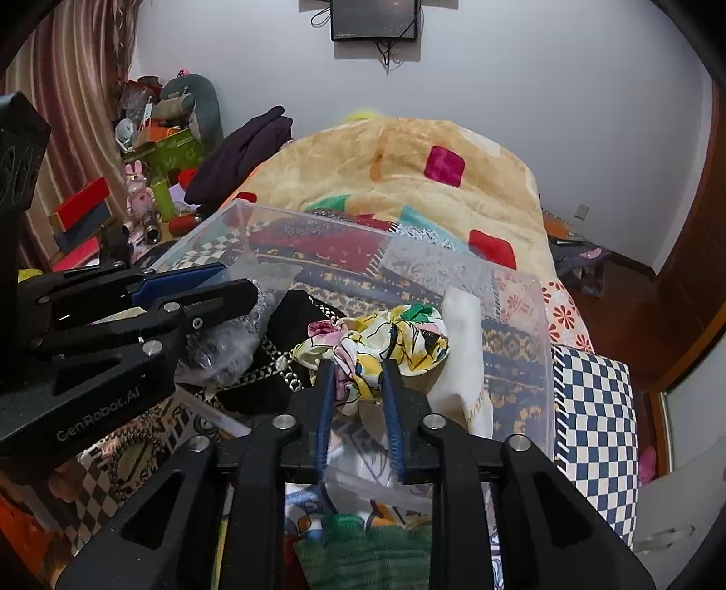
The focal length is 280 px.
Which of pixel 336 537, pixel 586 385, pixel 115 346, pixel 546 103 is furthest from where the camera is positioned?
pixel 546 103

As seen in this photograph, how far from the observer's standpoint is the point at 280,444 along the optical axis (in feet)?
0.222

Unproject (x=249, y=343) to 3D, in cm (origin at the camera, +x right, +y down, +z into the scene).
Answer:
(-5.6, 2.3, 14.1)

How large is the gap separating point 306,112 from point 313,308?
1493 millimetres

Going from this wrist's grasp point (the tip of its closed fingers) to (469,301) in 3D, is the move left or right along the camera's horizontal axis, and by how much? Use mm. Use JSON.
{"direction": "right", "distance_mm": 63}

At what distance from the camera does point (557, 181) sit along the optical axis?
3.662 feet

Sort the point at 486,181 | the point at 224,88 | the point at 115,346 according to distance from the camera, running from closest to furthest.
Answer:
the point at 115,346
the point at 486,181
the point at 224,88

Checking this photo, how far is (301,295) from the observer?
0.602ft

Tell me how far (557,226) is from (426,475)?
1420mm

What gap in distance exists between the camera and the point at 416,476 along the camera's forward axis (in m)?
0.064

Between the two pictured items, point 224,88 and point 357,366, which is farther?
point 224,88

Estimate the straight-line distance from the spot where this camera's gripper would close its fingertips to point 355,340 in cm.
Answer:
1.8

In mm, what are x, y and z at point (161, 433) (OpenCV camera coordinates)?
(-139, 96, 151)

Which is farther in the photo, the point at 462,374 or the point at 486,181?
the point at 486,181

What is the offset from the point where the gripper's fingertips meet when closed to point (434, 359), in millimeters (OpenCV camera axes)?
(37, -9, -1)

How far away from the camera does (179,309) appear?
0.092 m

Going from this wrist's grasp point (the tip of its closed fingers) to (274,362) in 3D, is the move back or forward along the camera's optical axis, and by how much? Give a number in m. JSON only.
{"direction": "forward", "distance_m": 0.031}

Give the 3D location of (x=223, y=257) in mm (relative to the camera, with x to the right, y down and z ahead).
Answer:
(-113, -38, 223)

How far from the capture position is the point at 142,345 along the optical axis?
7.1 centimetres

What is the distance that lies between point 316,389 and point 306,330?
7.9 cm

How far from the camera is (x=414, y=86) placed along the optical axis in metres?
1.026

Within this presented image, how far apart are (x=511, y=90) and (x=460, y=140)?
85.9 centimetres

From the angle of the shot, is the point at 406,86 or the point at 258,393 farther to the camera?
the point at 406,86

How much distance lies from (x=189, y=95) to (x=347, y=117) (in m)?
0.959

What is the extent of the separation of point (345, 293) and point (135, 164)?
110.6cm

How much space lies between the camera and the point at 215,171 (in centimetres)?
67.1

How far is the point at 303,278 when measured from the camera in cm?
25.8
